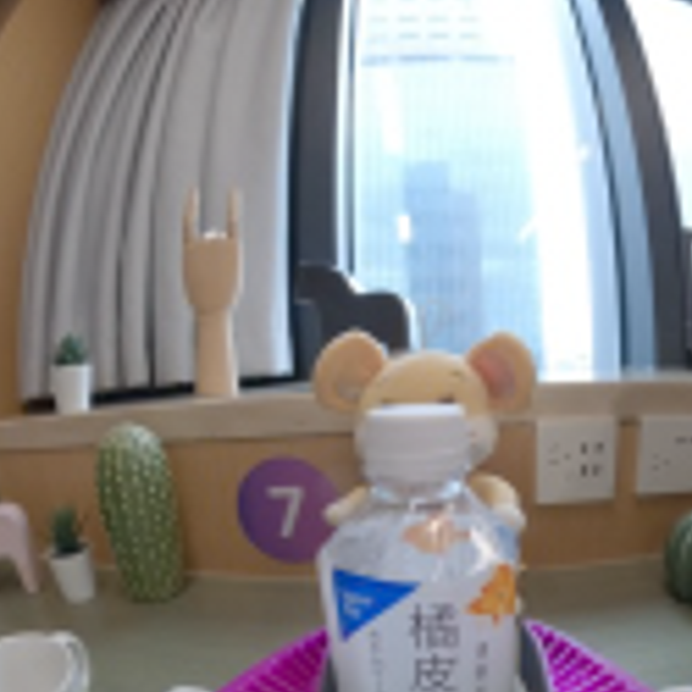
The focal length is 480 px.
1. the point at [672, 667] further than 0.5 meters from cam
no
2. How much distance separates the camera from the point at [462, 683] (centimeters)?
The depth is 10.8 centimeters.
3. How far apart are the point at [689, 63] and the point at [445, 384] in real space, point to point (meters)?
roughly 1.456 meters
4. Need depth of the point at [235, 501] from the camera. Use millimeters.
Maybe 500 millimeters.
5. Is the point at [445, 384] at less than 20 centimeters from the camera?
no
